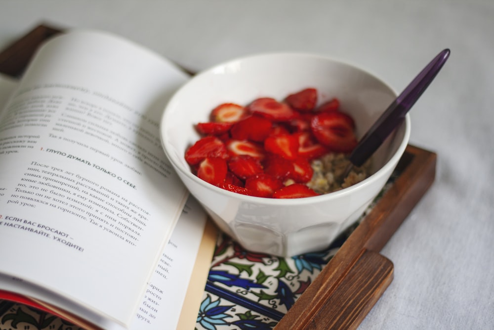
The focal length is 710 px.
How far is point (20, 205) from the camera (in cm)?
40.1
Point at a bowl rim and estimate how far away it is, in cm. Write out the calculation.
Location: (282, 200)
Edge pixels: (159, 131), (404, 149)
Apparent span = sqrt((404 - 159)^2 + (149 - 131)^2) = 246 px
Actual span ≈ 14.1 cm
Depth = focal length * actual span / apparent span = 710 * 14.1 / 246 = 40.7 cm
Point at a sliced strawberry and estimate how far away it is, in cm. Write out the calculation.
Location: (272, 109)
Edge pixels: (249, 104), (297, 115)
Apparent span = sqrt((297 - 249)^2 + (115 - 104)^2) = 49 px
Actual span ≈ 3.4 cm
Depth = focal length * actual span / apparent span = 710 * 3.4 / 49 = 49.3 cm
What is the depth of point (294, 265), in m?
0.45
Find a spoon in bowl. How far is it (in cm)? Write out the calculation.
Location: (395, 113)
Edge pixels: (343, 177), (448, 49)
Apparent span = sqrt((448 - 343)^2 + (177 - 49)^2) = 166 px
Actual span ≈ 10.1 cm
Depth = focal length * actual span / apparent span = 710 * 10.1 / 166 = 43.2 cm
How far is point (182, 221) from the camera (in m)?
0.46
